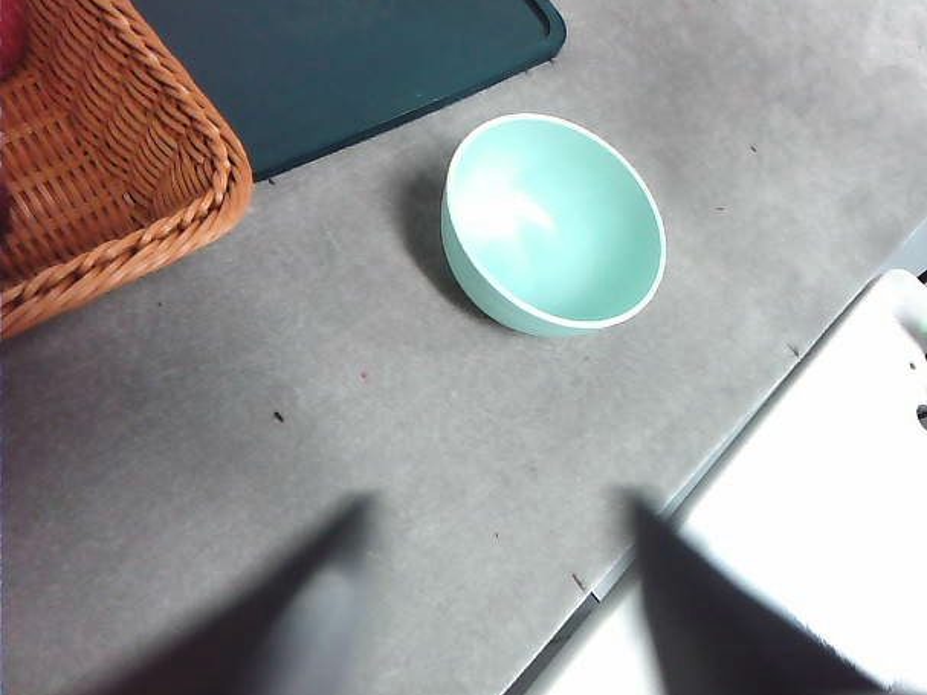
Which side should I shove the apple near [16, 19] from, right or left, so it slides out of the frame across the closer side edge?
Right
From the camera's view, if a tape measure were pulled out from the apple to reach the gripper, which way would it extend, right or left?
Right
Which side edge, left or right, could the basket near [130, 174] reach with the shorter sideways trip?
Left
